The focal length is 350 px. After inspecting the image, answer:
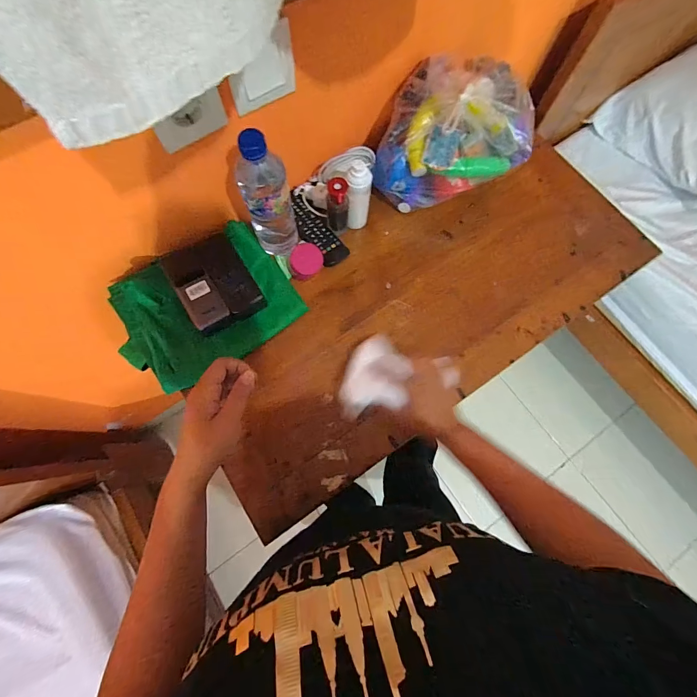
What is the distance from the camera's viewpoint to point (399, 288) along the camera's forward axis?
0.585 m

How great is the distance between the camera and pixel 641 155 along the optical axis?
90.7cm

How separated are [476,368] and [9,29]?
56.6 centimetres

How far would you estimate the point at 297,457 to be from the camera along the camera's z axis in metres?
0.522

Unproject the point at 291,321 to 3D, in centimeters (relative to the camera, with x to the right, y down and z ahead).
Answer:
(-9.5, -4.7, 56.6)

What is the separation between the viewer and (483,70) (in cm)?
51.2

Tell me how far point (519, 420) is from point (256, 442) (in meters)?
1.097

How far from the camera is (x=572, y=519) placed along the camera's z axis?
38.6 cm

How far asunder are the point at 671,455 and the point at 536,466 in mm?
402

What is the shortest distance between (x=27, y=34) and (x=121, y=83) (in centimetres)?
4.3

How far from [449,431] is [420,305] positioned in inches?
8.06

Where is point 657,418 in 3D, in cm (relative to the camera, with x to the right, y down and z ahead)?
(88.7, 19.6, 106.2)

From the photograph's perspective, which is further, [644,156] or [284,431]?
[644,156]

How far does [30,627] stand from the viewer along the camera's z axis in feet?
2.090

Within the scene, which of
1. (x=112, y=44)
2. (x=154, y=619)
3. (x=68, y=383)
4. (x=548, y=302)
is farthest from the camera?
(x=68, y=383)

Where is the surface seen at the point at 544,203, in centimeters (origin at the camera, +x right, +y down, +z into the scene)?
(35.3, -26.6, 63.4)

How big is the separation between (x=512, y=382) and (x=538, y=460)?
0.283 m

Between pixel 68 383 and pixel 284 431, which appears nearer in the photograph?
pixel 284 431

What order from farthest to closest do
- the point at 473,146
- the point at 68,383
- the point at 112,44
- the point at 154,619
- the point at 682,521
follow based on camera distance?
1. the point at 682,521
2. the point at 68,383
3. the point at 473,146
4. the point at 154,619
5. the point at 112,44

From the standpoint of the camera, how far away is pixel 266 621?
0.722ft

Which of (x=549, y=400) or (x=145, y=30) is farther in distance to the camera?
(x=549, y=400)

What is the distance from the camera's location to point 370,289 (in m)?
0.582

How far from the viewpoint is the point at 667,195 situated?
2.950 ft
